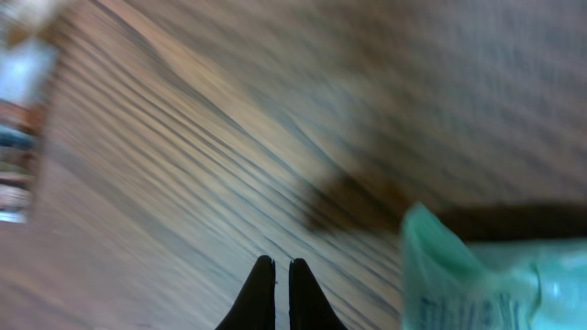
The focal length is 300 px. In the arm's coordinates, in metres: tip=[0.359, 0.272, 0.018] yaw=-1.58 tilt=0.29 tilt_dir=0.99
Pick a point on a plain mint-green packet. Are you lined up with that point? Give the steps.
Plain mint-green packet: at (510, 285)
Going straight down, the gripper lands at: (304, 240)
Error right in the image ≈ 0.067 m
Error up in the image ≈ -0.001 m
Image right, in the arm's axes = (cos(yaw), sin(yaw)) = (cos(-1.58), sin(-1.58)) = (-0.009, -1.000)
Image up, in the arm's axes = (-sin(yaw), cos(yaw)) = (1.000, -0.009)
Move = error right × image right + error up × image up = 0.067 × (-0.009, -1.000) + (-0.001) × (1.000, -0.009) = (-0.002, -0.067) m
Goal = tip + move = (0.359, 0.272) + (-0.002, -0.067) = (0.357, 0.205) m
Length of the move = √((-0.002)² + (-0.067)²) = 0.067 m
Lined up (within 0.02 m)? 0.067 ≥ 0.02, so no
